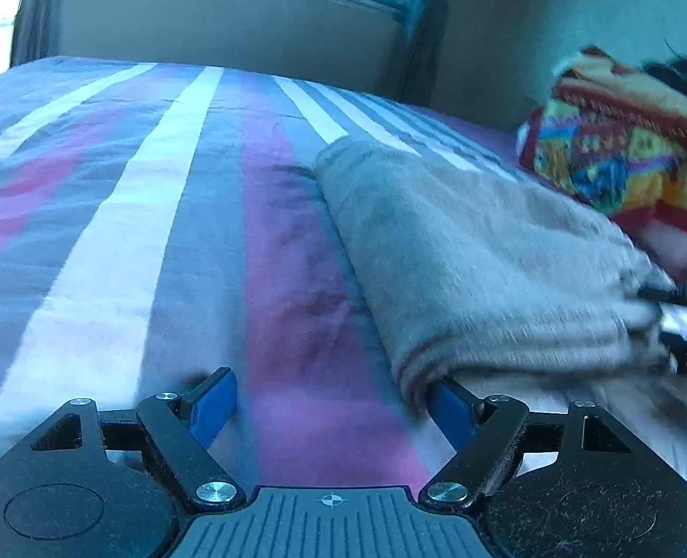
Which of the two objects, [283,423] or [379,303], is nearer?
[283,423]

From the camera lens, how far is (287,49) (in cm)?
155.4

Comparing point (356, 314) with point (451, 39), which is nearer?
point (356, 314)

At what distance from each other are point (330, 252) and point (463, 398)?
0.15 metres

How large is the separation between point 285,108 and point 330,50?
129.0 cm

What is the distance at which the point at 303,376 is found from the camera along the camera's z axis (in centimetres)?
15.4

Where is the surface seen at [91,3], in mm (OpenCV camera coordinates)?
(-1080, -1194, 1097)

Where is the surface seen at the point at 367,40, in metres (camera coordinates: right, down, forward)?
(0.123, -1.162, 1.645)

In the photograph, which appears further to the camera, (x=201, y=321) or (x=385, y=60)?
(x=385, y=60)

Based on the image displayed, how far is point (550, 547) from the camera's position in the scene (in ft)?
0.14

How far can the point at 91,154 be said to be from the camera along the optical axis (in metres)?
0.28

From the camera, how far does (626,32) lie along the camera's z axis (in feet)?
3.06

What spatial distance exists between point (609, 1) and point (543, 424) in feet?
5.71

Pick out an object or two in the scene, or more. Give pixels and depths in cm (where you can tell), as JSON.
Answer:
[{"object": "striped bed", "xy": [122, 215], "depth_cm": 21.3}, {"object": "beige fleece pants", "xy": [480, 257]}]

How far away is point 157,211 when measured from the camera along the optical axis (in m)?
0.23

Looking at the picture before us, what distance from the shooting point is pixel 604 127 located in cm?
70.0

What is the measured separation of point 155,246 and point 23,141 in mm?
273

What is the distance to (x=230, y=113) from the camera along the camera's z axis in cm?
48.7
